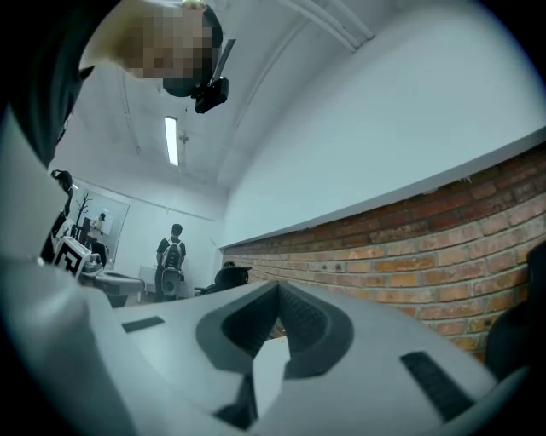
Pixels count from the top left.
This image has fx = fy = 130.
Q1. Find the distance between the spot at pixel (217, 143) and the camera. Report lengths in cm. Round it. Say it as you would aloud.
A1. two hundred twenty-six centimetres

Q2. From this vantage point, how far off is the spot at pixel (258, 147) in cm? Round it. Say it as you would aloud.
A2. two hundred seventeen centimetres

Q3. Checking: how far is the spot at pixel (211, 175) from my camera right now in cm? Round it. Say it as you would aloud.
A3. three hundred thirty-three centimetres

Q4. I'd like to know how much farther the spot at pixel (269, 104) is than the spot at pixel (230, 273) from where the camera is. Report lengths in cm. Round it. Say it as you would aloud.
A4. sixty-five centimetres

